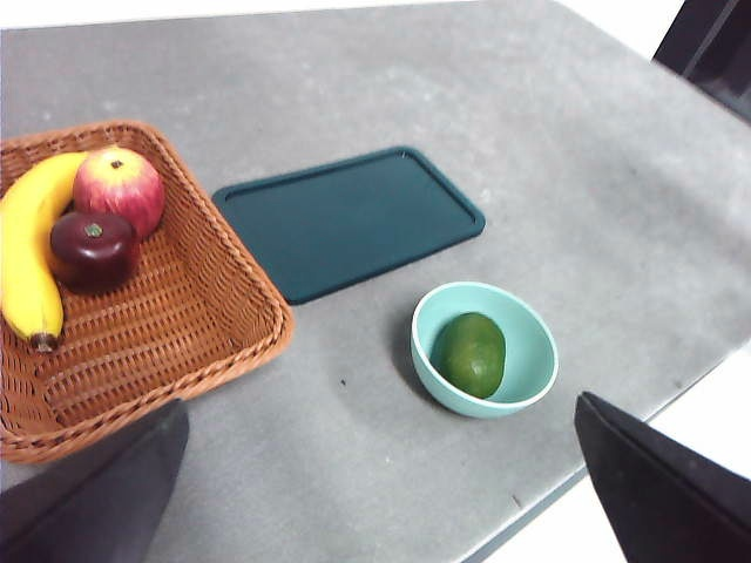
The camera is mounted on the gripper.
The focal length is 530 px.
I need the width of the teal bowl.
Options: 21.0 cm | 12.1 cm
12.1 cm
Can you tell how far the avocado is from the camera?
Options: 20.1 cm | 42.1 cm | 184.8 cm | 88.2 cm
42.1 cm
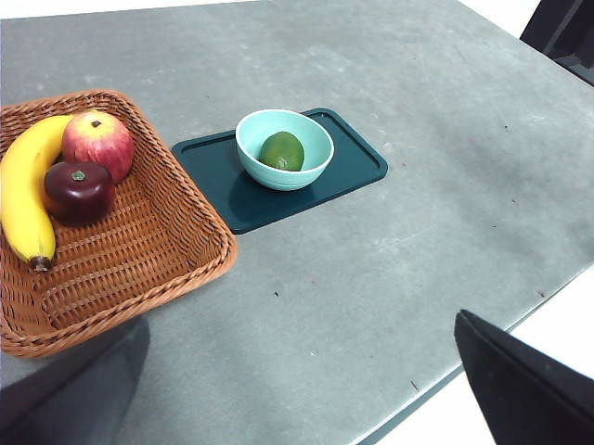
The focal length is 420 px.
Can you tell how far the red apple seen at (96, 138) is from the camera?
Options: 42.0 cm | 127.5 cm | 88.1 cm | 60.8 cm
42.0 cm
